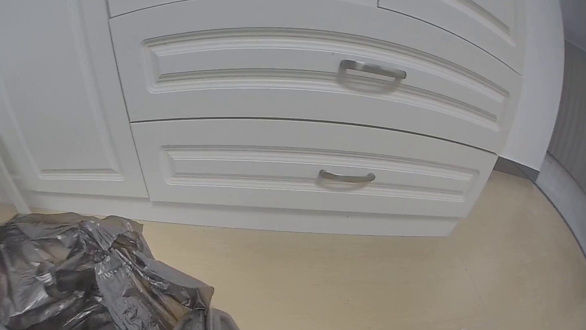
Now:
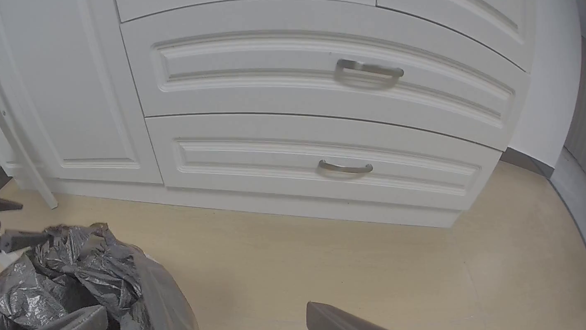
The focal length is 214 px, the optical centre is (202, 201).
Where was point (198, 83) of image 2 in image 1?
[191, 85]
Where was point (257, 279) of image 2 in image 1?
[256, 302]
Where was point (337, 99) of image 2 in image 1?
[339, 102]
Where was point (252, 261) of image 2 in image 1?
[248, 282]
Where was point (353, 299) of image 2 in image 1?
[361, 318]
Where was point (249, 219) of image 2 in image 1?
[242, 236]
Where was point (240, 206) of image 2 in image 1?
[233, 222]
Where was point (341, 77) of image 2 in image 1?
[343, 79]
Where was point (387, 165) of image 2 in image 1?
[389, 173]
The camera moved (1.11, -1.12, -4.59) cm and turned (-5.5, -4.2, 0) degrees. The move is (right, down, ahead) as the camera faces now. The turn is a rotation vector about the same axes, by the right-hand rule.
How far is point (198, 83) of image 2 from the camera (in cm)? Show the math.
Match in image 1: (191, 85)
Lens distortion: too large to triangulate
Depth by eye ~ 34.0 cm
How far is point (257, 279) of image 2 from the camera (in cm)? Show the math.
Match in image 1: (256, 302)
Lens distortion: too large to triangulate
Depth by eye ~ 41.0 cm
